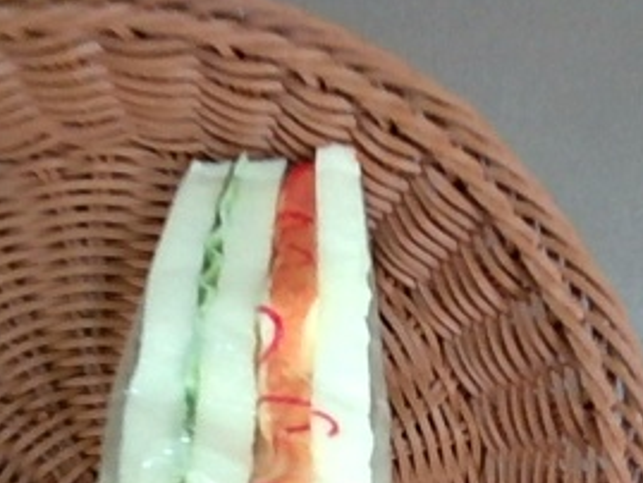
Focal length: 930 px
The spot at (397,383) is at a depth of 11 inches.
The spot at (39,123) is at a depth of 10 inches.
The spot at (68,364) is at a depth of 11 inches.
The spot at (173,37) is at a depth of 9 inches.
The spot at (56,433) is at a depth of 11 inches.
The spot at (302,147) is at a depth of 10 inches.
